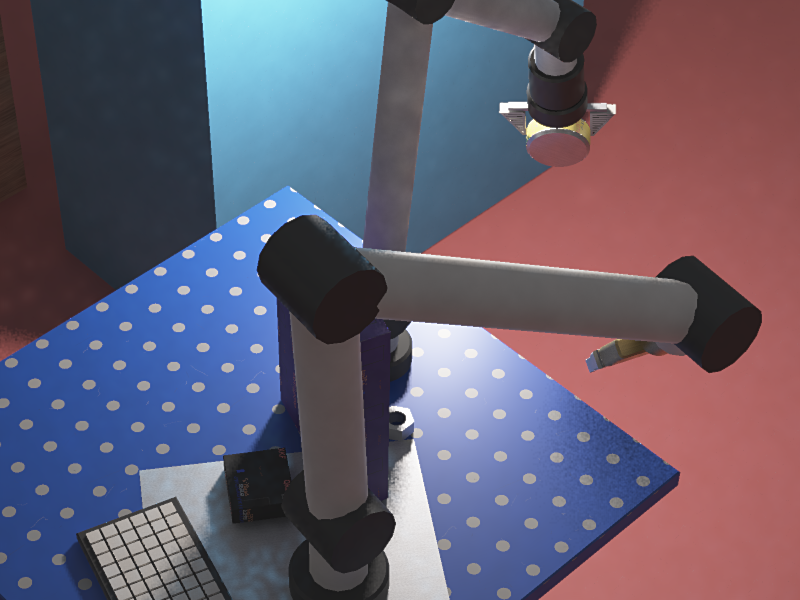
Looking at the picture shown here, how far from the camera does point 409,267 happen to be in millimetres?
1993

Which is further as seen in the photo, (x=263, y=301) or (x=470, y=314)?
(x=263, y=301)

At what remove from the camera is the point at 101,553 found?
2365 millimetres

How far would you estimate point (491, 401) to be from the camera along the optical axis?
101.09 inches

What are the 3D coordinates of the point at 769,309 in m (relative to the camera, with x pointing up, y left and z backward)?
(-0.017, -0.675, -3.627)

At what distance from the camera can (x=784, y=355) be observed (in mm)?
3546

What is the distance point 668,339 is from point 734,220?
1.687 metres

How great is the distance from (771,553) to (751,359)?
43.4cm

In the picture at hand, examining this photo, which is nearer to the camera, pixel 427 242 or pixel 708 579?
pixel 708 579

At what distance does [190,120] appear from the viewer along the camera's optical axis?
309.8 centimetres

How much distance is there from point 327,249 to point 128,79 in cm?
132.4

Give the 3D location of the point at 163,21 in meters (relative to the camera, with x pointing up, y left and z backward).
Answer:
(0.422, 0.358, -3.006)

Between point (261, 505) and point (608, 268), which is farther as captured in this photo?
point (608, 268)

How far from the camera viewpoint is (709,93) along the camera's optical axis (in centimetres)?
406.5

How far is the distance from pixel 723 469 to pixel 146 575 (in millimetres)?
1322

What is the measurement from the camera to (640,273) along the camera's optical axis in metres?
3.688

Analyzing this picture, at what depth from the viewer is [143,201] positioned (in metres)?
3.363
